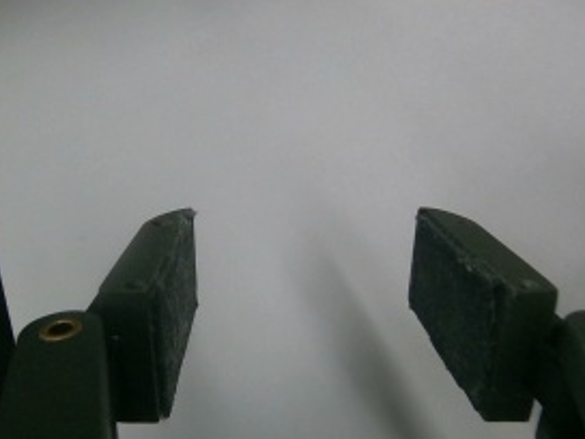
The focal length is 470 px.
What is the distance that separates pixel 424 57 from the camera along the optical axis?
195 mm

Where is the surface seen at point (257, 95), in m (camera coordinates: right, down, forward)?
(-0.016, -0.053, 0.201)

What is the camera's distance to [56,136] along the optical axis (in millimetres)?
211

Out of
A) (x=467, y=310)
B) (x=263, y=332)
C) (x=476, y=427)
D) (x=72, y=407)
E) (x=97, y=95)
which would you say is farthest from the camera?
(x=97, y=95)

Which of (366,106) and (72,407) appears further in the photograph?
(366,106)

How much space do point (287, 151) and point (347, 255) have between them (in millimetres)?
50

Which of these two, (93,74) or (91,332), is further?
(93,74)

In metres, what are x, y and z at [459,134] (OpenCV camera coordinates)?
(0.061, -0.031, 0.175)

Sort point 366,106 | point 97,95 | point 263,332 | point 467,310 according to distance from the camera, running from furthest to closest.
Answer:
point 97,95, point 366,106, point 263,332, point 467,310

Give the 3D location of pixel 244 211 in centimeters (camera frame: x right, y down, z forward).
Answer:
(-1.8, -0.3, 17.5)

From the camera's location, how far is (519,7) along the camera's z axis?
19.9 centimetres

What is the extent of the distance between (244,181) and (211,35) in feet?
0.288

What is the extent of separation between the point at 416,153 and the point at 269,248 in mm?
64

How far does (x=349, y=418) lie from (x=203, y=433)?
0.045 m

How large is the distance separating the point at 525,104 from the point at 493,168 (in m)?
0.031

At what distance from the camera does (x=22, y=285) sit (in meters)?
0.177

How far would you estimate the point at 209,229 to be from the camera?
0.174 meters

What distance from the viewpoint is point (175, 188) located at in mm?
186

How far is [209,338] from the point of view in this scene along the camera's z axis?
155 millimetres

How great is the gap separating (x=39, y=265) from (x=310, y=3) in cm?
16.8

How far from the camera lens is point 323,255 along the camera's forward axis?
0.162m

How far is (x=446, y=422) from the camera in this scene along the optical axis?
0.434ft

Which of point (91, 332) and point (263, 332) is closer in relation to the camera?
point (91, 332)
